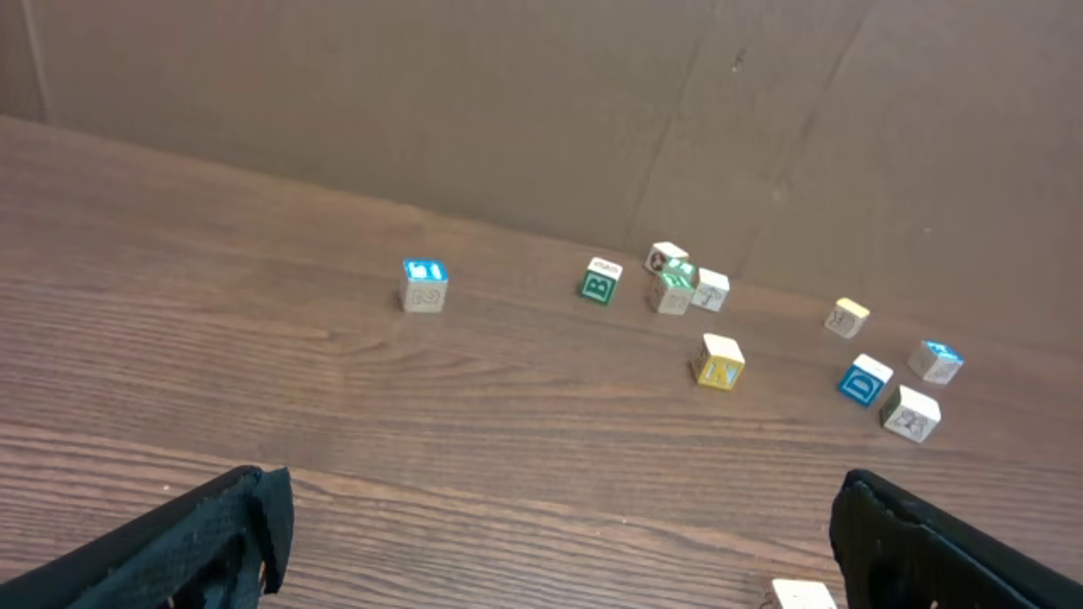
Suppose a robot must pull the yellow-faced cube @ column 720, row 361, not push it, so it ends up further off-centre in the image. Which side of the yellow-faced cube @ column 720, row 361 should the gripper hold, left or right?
right

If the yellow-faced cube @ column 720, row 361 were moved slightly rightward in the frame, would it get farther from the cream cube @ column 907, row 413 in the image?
no

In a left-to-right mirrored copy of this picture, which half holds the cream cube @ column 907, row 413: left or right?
left

